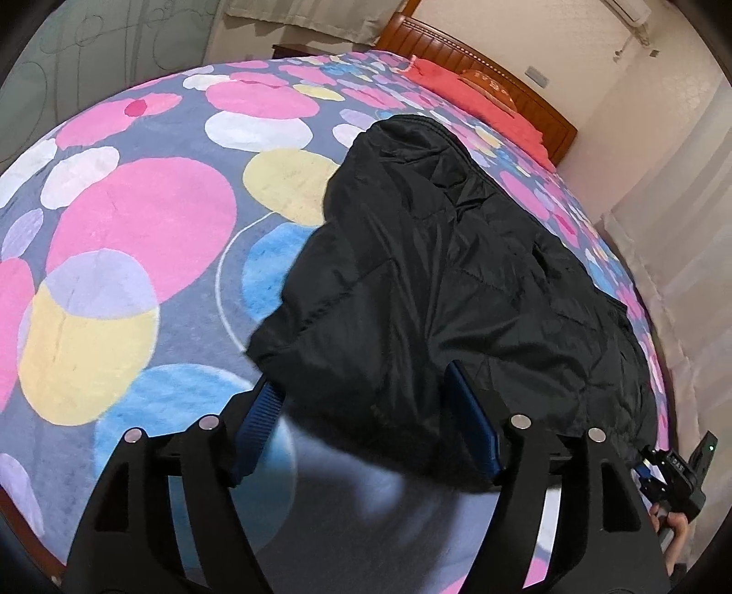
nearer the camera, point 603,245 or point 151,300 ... point 151,300
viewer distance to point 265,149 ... 23.3 cm
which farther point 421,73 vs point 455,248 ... point 421,73
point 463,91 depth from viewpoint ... 107.8 cm
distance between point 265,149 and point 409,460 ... 27.8 cm
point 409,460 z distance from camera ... 13.3 cm
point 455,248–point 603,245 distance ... 114.0 cm
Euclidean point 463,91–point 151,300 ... 152.4 cm
